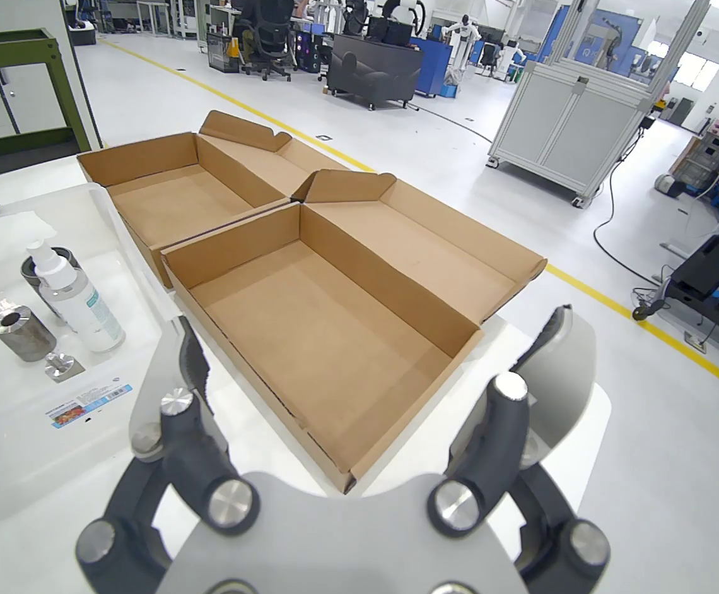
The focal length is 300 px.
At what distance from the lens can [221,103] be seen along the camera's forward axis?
2.618m

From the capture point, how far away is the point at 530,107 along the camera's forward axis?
214.2cm

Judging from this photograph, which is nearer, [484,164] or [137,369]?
[137,369]

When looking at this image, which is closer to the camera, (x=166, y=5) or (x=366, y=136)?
(x=366, y=136)

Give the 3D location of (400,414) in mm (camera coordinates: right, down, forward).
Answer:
(43, 126, 324)

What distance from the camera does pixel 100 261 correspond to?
0.413 meters

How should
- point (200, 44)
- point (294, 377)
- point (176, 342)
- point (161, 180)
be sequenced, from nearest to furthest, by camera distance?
point (176, 342), point (294, 377), point (161, 180), point (200, 44)

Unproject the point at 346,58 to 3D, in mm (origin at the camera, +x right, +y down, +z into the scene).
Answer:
(-144, -2492, 3030)

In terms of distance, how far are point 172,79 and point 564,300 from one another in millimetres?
3970

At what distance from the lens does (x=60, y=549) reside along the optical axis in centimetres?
20.7

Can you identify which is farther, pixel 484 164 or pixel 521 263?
pixel 484 164

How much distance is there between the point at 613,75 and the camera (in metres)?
1.825

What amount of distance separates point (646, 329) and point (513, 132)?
1705mm

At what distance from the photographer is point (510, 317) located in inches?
52.16

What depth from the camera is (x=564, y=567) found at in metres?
0.059

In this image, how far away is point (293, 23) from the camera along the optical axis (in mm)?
3624

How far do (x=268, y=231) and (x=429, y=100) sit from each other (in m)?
4.491

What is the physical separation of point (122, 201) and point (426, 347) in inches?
22.00

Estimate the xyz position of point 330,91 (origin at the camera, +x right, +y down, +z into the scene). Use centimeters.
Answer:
(-35.2, -243.1, 347.4)

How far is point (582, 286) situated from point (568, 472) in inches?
63.53

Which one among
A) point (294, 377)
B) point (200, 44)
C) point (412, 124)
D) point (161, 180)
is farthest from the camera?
point (200, 44)

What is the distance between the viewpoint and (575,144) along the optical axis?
208.8cm

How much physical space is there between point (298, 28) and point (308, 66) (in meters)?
0.441
